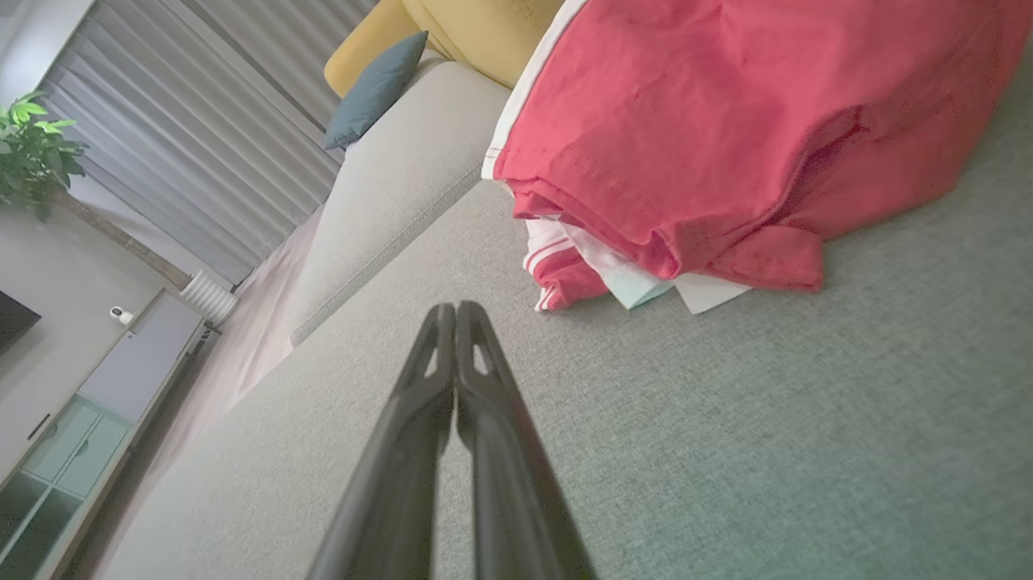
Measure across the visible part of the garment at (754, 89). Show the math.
True span ≈ 17.2 cm
Opposite edges: (577, 8), (955, 182)
Span in pixels = √((955 - 577)² + (182 - 8)²) = 416 px
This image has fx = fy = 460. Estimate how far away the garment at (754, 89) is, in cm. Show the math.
Depth = focal length · true span / span in pixels = 460 · 17.2 / 416 = 19.0 cm
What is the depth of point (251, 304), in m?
3.214
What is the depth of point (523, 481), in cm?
6.2
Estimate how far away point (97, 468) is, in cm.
207.7
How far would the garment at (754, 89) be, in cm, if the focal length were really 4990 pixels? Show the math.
Depth = focal length · true span / span in pixels = 4990 · 17.2 / 416 = 206.3 cm
